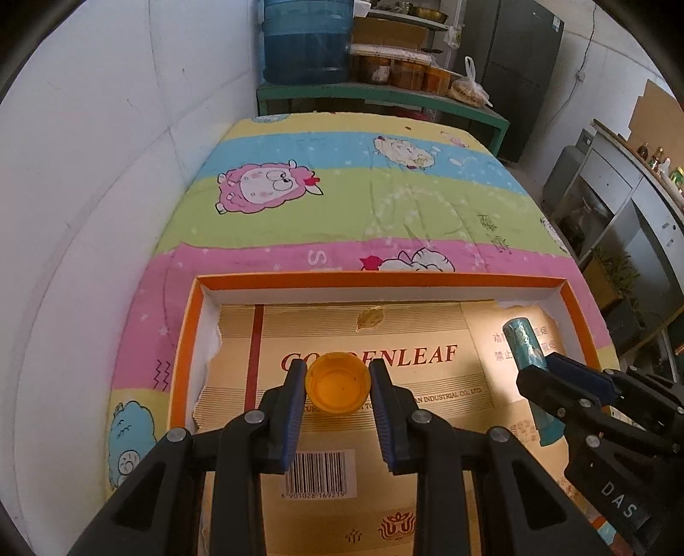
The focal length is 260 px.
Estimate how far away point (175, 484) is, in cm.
4.5
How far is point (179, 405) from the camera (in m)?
0.112
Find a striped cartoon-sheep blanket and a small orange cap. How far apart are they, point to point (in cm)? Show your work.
Striped cartoon-sheep blanket: pixel (364, 205), depth ≈ 24.7 cm
Small orange cap: pixel (338, 387), depth ≈ 11.5 cm
Difference across the image ≈ 13.4 cm
Depth difference = 24.7 − 11.5 = 13.2 cm
Distance = √(difference across the image² + depth difference²) = √(13.4² + 13.2²) = 18.8 cm
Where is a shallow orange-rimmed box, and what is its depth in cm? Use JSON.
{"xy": [376, 280], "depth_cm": 16.4}
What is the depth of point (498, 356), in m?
0.162
